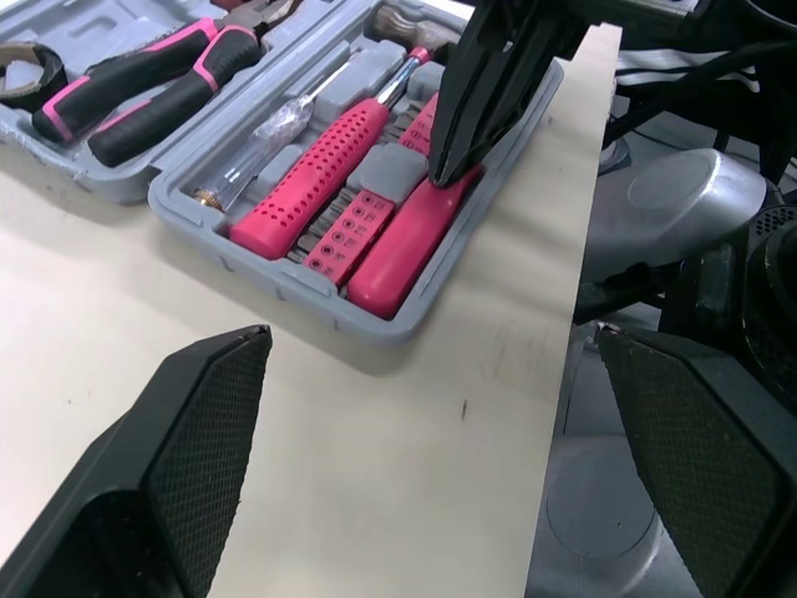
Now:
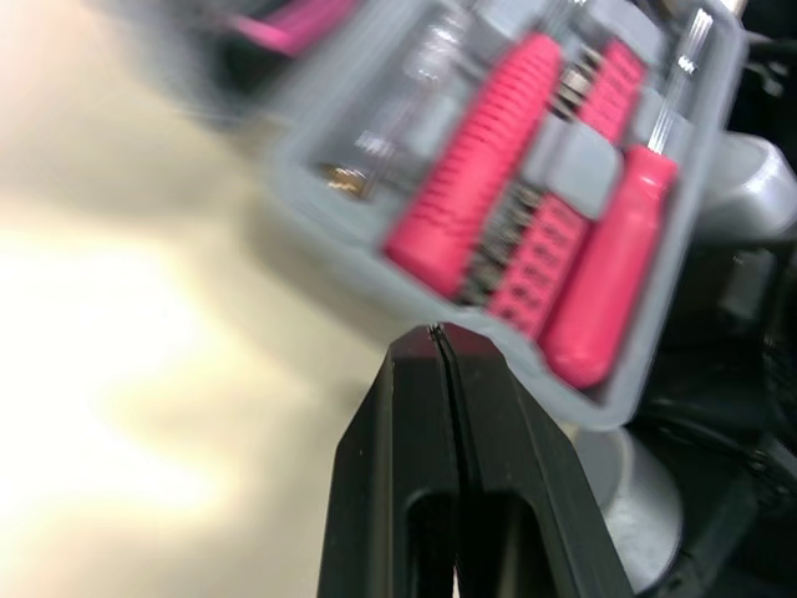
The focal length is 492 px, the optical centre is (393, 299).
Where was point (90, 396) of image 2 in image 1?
[90, 391]
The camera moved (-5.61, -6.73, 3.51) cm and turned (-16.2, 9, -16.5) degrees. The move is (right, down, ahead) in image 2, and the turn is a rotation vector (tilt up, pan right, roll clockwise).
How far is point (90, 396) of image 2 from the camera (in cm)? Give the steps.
In image 1: (90, 391)
Lens distortion: small
With the camera's turn undone = (90, 391) rotated by (16.2, -9, 16.5) degrees = (-29, 140)
Shift in y = 140 − 396 = -256 px
Pixels from centre = 140 − 299 = -159 px
Depth = (focal length × move down − pixels from centre × move ahead) / shift = (492 × (-6.73) − (-159) × 3.51) / (-256) = (-3311.16 − (-558.09)) / (-256) = -2753.07 / (-256) = 10.8 cm
